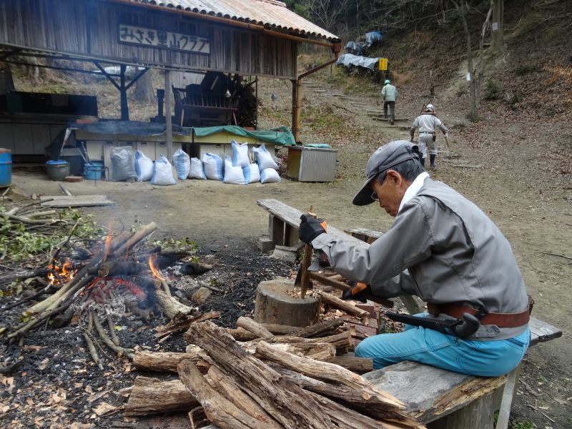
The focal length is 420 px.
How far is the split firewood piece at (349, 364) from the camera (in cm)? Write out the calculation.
Edges: (325, 361), (373, 366)
Actual span ≈ 28.7 cm
Span in the image = √((373 - 325)² + (366 - 361)²) = 48 px
Distance = focal length · actual span / span in the image = 420 · 28.7 / 48 = 251.1 cm
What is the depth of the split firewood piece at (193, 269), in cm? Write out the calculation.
Edges: (180, 267), (212, 269)
Actual span ≈ 35.7 cm
Span in the image = √((212 - 180)² + (269 - 267)²) = 32 px
Distance = focal length · actual span / span in the image = 420 · 35.7 / 32 = 468.6 cm
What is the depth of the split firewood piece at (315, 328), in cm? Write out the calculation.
Edges: (295, 336), (342, 319)
Actual span ≈ 37.4 cm
Span in the image = √((342 - 295)² + (336 - 319)²) = 50 px
Distance = focal length · actual span / span in the image = 420 · 37.4 / 50 = 314.2 cm
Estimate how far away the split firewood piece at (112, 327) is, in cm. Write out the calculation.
Edges: (107, 314), (117, 345)
Actual span ≈ 26.9 cm
Span in the image = √((117 - 107)² + (345 - 314)²) = 33 px
Distance = focal length · actual span / span in the image = 420 · 26.9 / 33 = 342.4 cm
